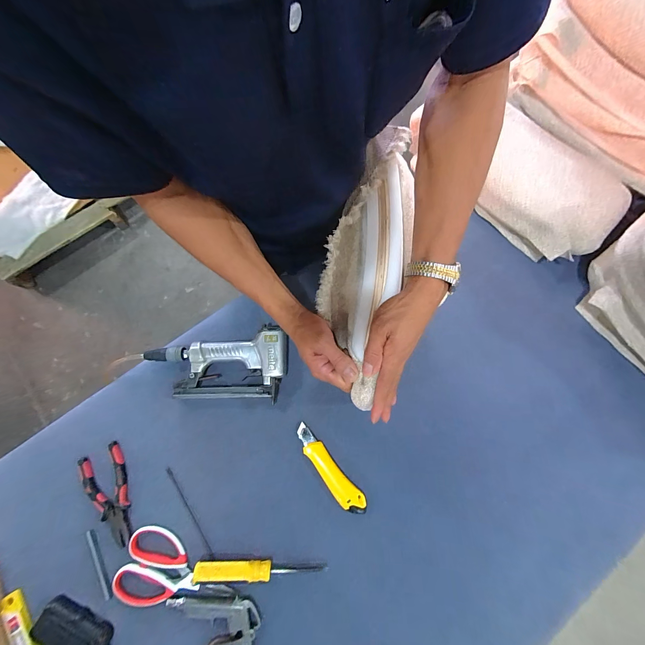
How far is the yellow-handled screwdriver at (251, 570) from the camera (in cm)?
43.5
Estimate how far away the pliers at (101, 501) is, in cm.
46.0
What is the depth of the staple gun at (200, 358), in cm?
50.1
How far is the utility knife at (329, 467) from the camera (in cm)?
47.2
